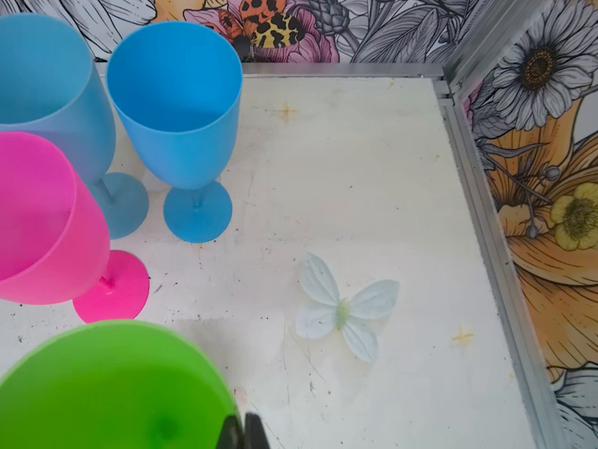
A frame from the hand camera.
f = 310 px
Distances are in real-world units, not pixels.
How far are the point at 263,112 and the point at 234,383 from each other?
29.6 cm

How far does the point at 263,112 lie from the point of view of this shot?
40.1 cm

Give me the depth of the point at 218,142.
19.9 cm

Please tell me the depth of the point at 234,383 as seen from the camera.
27.6 cm

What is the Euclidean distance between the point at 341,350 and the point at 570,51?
37.7 cm

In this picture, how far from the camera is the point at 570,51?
40.1 cm

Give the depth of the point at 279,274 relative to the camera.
32.6 cm

